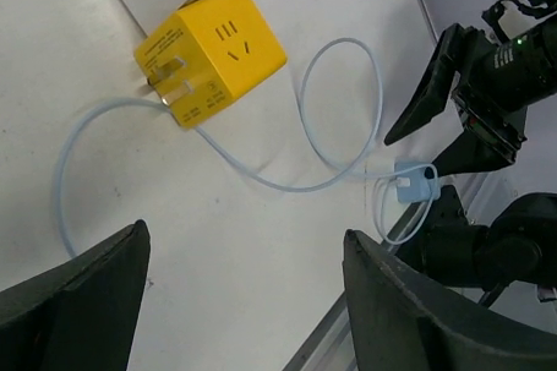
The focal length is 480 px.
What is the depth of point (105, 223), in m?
0.279
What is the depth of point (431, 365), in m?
0.072
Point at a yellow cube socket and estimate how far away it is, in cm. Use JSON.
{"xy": [214, 49], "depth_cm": 27.0}
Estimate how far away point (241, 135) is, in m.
0.360
